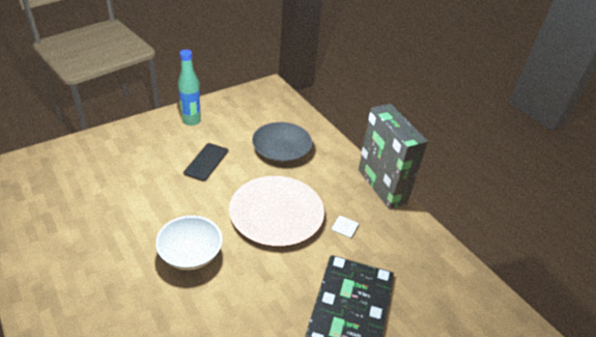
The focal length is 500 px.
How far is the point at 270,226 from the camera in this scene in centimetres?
124.6

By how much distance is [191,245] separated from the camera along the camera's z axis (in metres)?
1.183

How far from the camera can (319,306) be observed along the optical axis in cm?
108.0

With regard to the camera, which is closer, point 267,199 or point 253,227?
point 253,227

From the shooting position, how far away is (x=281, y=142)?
1492 mm

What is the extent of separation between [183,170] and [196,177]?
4.6cm

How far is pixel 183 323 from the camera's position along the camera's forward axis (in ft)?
3.394

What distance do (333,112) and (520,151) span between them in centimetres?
99.0

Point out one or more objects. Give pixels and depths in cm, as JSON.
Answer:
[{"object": "bowl", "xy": [189, 242], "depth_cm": 118.8}, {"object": "tile", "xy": [344, 227], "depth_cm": 126.0}, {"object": "plate", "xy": [276, 211], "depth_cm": 128.7}, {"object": "book", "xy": [351, 307], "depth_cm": 108.5}]

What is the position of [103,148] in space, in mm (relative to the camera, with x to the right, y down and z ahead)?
(-560, -57, 1419)

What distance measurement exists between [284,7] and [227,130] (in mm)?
1388

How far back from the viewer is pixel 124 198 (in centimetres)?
128.2

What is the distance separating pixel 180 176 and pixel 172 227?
0.220 metres

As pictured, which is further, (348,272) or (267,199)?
(267,199)

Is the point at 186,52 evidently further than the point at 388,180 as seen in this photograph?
Yes

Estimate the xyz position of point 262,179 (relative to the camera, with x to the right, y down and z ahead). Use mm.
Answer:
(-95, 31, 1344)

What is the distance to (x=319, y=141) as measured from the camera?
1516mm

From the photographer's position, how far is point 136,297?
3.511ft
